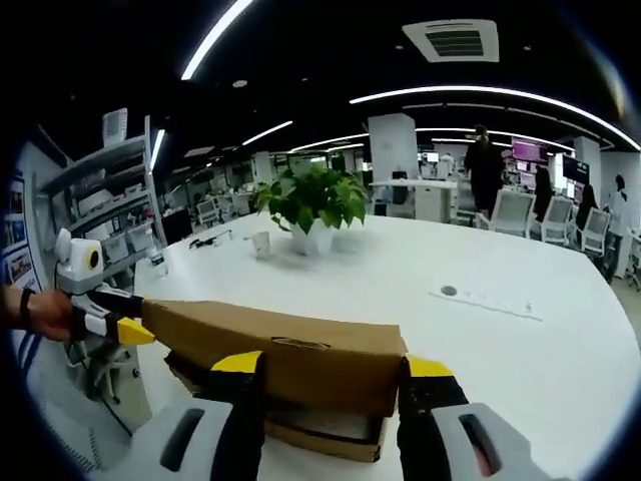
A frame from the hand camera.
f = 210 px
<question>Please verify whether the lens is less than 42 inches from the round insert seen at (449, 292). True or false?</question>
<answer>true</answer>
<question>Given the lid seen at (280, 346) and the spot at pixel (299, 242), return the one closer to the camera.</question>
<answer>the lid seen at (280, 346)</answer>
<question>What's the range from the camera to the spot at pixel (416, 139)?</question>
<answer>4814 millimetres</answer>
